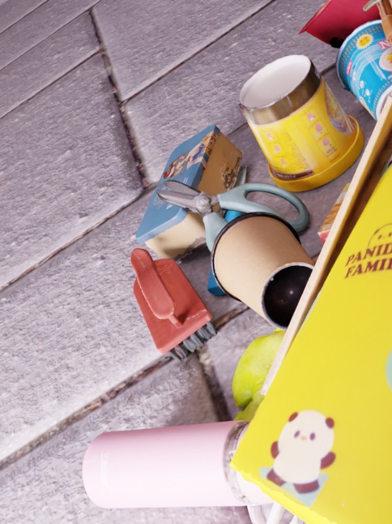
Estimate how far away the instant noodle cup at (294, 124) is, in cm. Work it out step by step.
Edge pixels: (270, 62), (331, 181)
Actual size across the line of sight ≈ 15.2 cm
Size in the image = √((331 - 270)² + (181 - 62)²) = 134 px
Focal length ≈ 740 px
Distance from the camera = focal length · actual size / size in the image = 740 · 15.2 / 134 = 83.9 cm
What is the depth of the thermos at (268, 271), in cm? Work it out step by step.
Edge pixels: (218, 234), (304, 291)
Actual size across the line of sight ≈ 9.4 cm
Size in the image = √((304 - 218)² + (291 - 234)²) = 103 px
Distance from the camera = focal length · actual size / size in the image = 740 · 9.4 / 103 = 67.5 cm
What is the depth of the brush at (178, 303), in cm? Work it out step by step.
Edge pixels: (139, 247), (186, 358)
Actual size across the line of sight ≈ 12.6 cm
Size in the image = √((186 - 139)² + (358 - 247)²) = 121 px
Distance from the camera = focal length · actual size / size in the image = 740 · 12.6 / 121 = 77.1 cm
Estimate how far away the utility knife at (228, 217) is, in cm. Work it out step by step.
Edge pixels: (240, 167), (214, 295)
Actual size across the line of sight ≈ 15.0 cm
Size in the image = √((240 - 214)² + (295 - 167)²) = 131 px
Distance from the camera = focal length · actual size / size in the image = 740 · 15.0 / 131 = 84.7 cm
